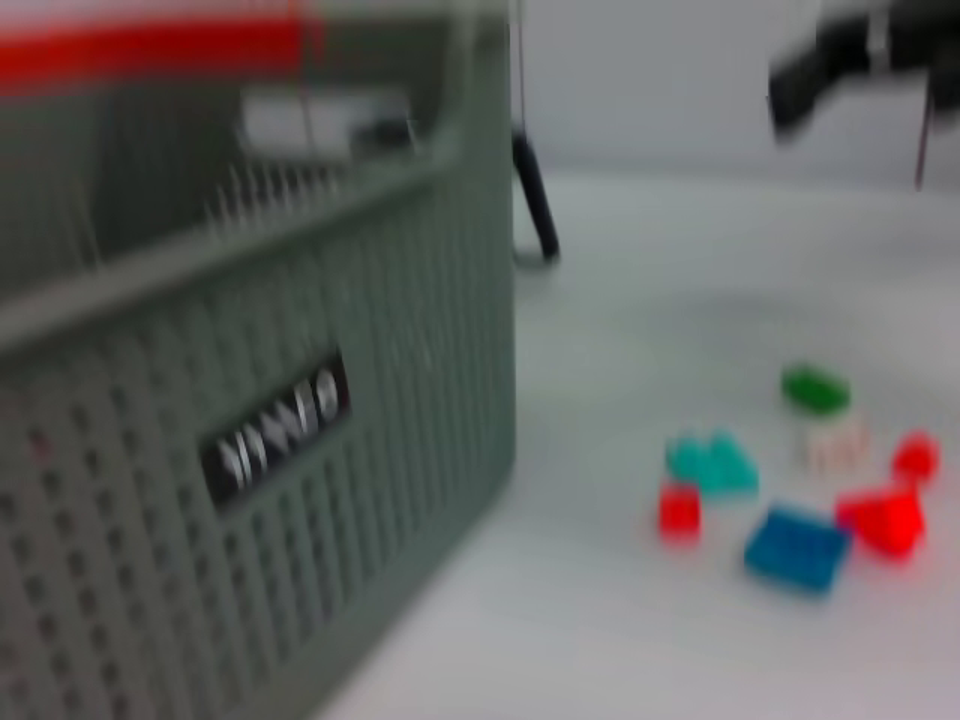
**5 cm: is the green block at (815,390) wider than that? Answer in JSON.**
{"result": false}

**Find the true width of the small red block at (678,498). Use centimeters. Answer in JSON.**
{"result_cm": 1.6}

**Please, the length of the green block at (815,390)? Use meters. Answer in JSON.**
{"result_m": 0.033}

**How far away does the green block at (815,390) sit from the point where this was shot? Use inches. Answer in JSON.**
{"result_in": 17.8}

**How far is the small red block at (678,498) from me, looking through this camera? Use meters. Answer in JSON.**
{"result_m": 0.372}

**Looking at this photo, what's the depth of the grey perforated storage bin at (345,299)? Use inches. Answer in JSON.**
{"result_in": 10.6}

